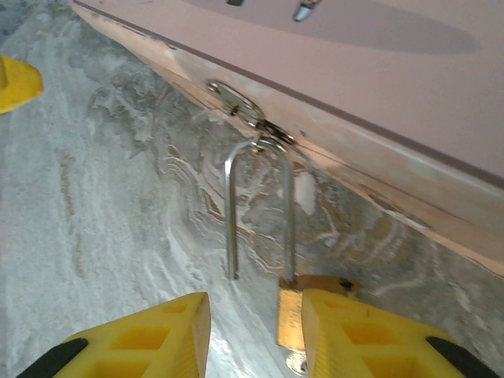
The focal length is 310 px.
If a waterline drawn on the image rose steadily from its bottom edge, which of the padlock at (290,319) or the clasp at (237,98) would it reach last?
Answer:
The clasp
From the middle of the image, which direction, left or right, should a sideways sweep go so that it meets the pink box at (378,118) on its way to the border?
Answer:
Right
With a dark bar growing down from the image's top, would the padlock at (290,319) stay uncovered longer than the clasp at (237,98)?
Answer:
Yes
